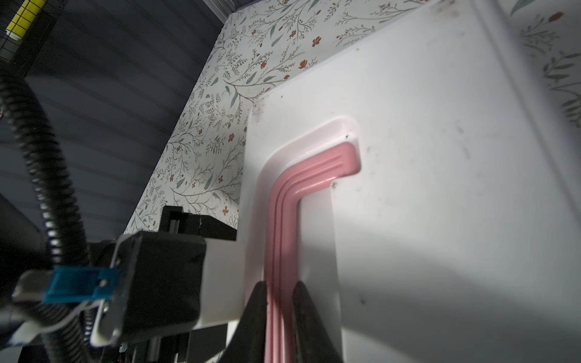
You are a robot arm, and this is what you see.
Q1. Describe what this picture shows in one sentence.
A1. A gripper's dark fingers are at a ridged pink strip set in a recess of a large white panel, with a floral-patterned surface behind it.

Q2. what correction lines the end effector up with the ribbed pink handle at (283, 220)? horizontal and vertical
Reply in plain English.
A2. Depth aside, aligning with the ribbed pink handle at (283, 220) needs a move of 0.3 cm right and 2.1 cm up.

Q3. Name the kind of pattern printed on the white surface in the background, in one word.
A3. Floral

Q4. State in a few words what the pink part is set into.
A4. A smooth white panel

